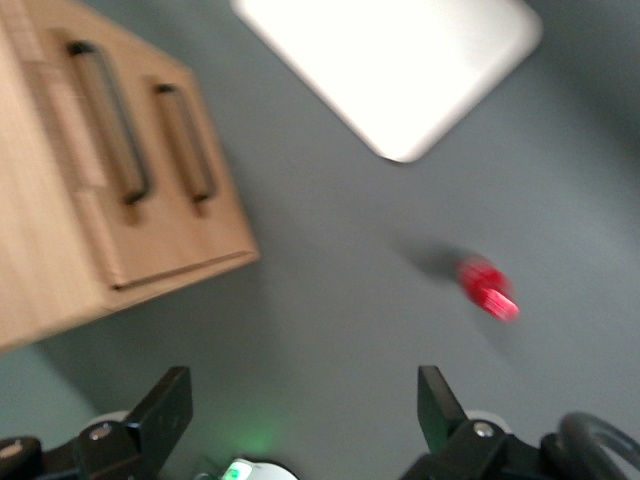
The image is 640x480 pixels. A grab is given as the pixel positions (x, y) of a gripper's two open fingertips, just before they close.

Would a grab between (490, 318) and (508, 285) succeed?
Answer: Yes

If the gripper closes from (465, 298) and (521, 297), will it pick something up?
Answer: Yes

